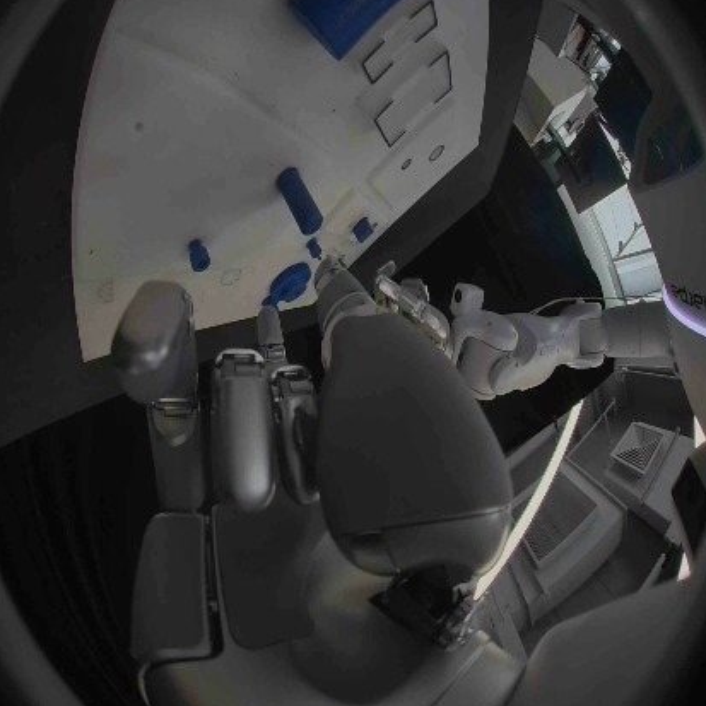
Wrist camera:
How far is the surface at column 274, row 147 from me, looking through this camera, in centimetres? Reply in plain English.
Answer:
The distance from the camera to the surface at column 274, row 147 is 11.0 cm.
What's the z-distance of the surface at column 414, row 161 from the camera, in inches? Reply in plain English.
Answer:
The surface at column 414, row 161 sits 8.8 in from the camera.
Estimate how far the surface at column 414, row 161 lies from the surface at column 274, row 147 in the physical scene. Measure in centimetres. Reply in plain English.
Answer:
The Euclidean distance from the surface at column 274, row 147 to the surface at column 414, row 161 measures 18.1 cm.
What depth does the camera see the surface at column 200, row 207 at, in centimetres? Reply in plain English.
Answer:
The camera is separated from the surface at column 200, row 207 by 10.7 cm.
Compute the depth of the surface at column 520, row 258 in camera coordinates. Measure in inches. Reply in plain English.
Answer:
Seen from the camera, the surface at column 520, row 258 lies at a depth of 44.3 in.
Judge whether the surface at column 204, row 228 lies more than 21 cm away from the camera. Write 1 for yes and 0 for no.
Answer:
0
